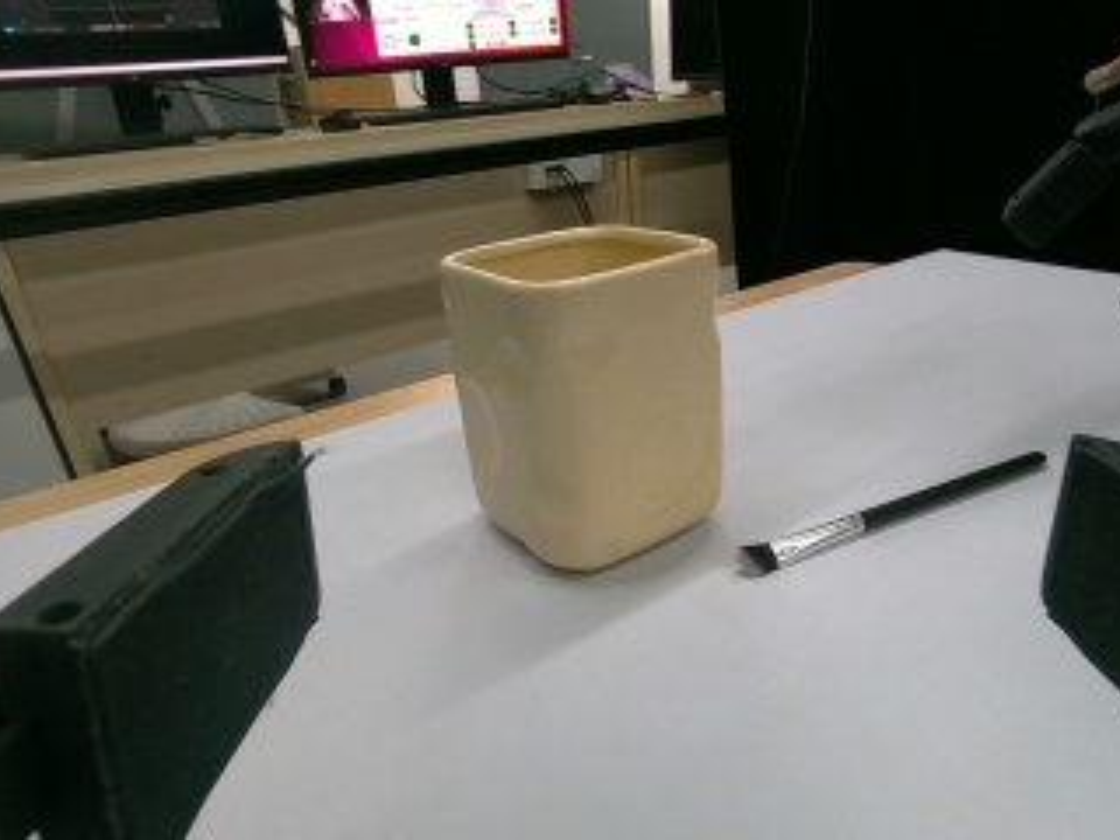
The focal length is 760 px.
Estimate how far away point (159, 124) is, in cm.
161.7
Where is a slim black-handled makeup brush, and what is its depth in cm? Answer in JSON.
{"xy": [782, 551], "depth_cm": 27.7}
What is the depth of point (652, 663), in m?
0.234
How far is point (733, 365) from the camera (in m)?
0.468
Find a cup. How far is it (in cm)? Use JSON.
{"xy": [582, 323], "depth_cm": 23.5}
